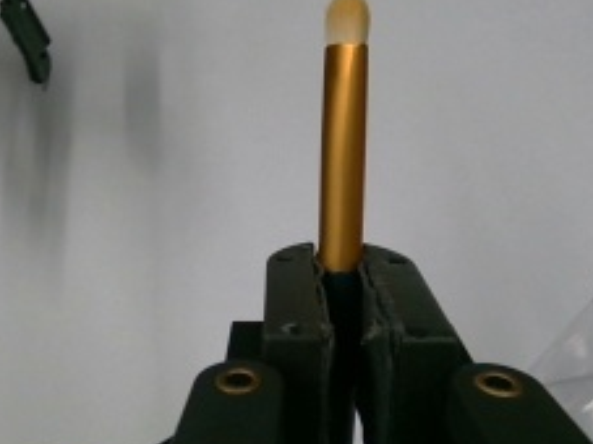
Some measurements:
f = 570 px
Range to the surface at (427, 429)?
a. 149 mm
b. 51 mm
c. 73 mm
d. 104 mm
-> c
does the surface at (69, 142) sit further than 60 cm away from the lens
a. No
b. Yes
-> a
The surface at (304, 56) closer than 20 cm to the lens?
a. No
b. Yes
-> a
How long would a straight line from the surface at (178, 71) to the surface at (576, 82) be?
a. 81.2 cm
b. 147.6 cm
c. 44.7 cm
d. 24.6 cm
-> d
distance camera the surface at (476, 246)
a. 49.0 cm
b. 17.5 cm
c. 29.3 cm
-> c
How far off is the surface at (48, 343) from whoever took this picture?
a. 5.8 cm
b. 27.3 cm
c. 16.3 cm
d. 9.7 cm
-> b
